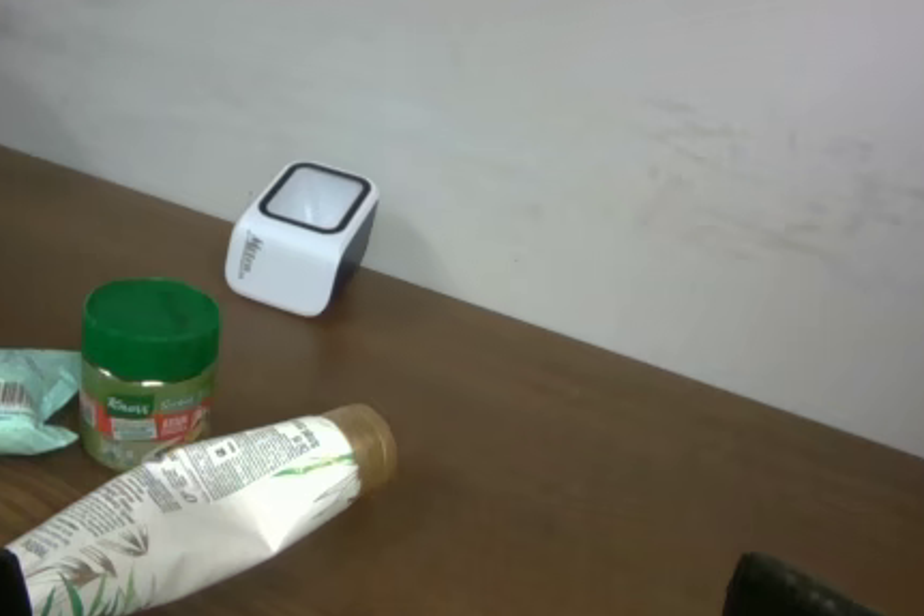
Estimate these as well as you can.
If you rotated this photo by 180 degrees, would the tube be the lower of the two, compared with the ribbed green lid?
No.
If the tube were slid right in the camera's view with the gripper held still, would the two get closer?
Yes.
